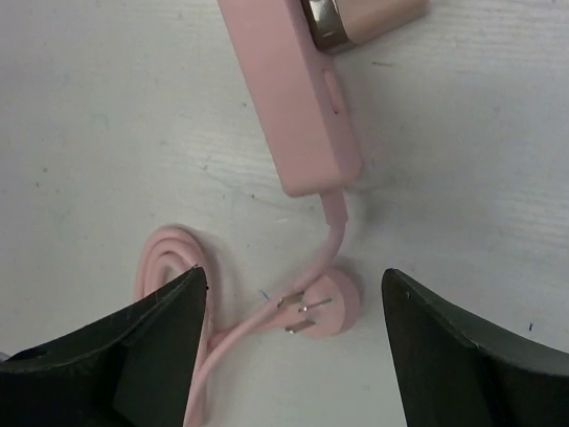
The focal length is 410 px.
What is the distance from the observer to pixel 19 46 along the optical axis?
25.7cm

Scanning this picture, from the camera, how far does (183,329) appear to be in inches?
4.75

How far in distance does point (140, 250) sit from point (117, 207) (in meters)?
0.031

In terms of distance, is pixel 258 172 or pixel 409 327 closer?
pixel 409 327

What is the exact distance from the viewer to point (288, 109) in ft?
0.527

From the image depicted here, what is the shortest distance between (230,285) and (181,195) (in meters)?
0.061

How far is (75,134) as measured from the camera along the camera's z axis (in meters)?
0.261

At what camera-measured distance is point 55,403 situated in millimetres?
58

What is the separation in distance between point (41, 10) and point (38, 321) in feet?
0.774

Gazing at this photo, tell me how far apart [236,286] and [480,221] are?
14.0 centimetres

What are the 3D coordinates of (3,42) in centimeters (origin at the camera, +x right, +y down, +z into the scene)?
(-17.3, -10.5, 26.0)

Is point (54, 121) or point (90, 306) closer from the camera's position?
point (54, 121)

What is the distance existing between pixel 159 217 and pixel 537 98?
0.207m

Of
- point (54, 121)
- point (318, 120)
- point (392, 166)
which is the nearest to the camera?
point (318, 120)

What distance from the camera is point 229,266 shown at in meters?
0.246

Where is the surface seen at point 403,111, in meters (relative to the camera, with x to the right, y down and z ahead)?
(0.053, -0.045, 0.183)

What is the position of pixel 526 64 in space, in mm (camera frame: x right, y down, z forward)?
(96, -59, 160)

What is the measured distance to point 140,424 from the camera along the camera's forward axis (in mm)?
88

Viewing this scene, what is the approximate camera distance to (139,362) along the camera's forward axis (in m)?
0.088

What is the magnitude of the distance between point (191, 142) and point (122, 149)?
50mm

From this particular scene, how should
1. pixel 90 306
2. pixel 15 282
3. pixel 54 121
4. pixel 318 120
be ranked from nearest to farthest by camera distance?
1. pixel 318 120
2. pixel 54 121
3. pixel 90 306
4. pixel 15 282

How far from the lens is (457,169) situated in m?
0.182

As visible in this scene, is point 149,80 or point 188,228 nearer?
point 149,80
